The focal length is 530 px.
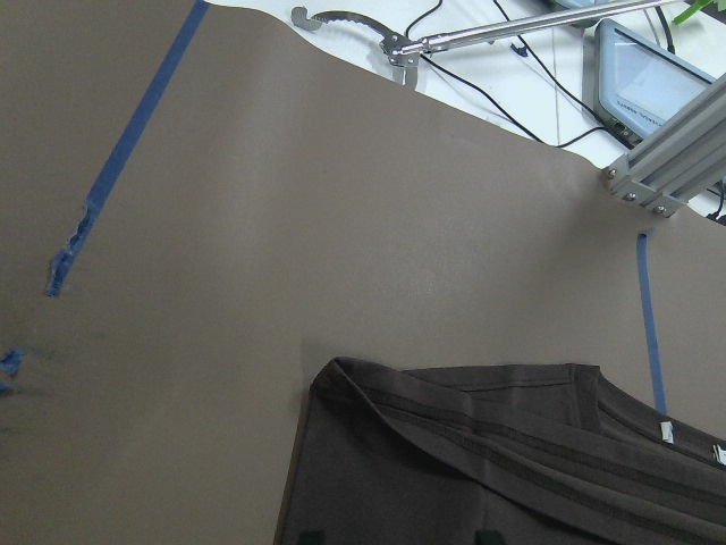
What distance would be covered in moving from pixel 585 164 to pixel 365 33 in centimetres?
30.1

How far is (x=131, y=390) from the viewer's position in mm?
261

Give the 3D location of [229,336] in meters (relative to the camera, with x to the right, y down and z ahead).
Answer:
(-0.074, 0.034, 0.291)

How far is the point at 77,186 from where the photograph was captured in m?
0.298

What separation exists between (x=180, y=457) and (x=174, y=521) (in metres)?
0.029

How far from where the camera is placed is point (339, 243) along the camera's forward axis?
34.5 cm

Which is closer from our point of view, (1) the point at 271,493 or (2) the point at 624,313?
(1) the point at 271,493

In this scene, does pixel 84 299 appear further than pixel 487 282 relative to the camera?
No

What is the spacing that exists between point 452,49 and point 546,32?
0.199m

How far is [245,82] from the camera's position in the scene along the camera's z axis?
1.238ft

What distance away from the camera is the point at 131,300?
28.1 cm

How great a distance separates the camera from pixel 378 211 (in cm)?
36.9

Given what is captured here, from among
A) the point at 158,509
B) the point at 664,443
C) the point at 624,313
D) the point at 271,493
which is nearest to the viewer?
the point at 158,509

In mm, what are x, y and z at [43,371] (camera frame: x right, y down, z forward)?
(-152, 46, 251)

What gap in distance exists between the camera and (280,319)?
1.006 feet

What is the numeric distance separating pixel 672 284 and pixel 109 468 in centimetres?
43.8

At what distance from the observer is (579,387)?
14.22 inches

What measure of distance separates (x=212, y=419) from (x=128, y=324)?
66mm

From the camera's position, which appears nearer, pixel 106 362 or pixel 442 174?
pixel 106 362

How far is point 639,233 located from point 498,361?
0.211m

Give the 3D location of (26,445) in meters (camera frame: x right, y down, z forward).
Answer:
(-0.151, 0.076, 0.235)

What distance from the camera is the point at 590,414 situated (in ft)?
1.162

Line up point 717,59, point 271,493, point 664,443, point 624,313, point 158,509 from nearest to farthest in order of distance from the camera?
point 158,509 → point 271,493 → point 664,443 → point 624,313 → point 717,59
